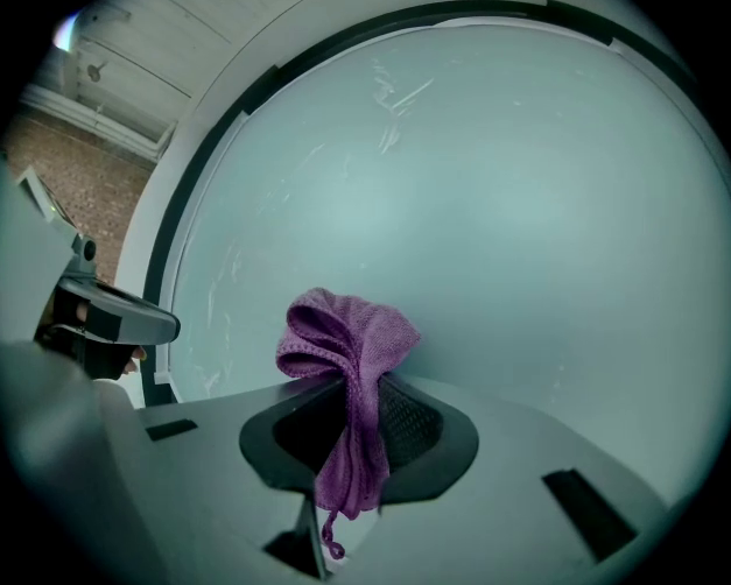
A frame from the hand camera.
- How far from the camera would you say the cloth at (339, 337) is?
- 9.9 centimeters
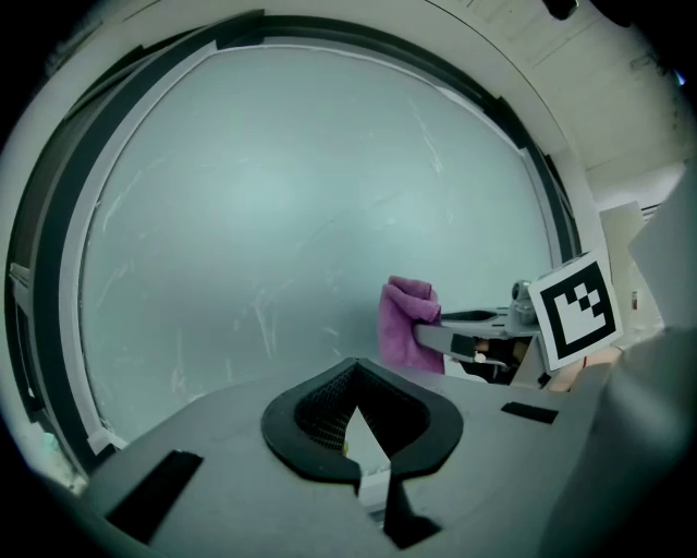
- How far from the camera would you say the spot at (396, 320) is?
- 18.4 centimeters
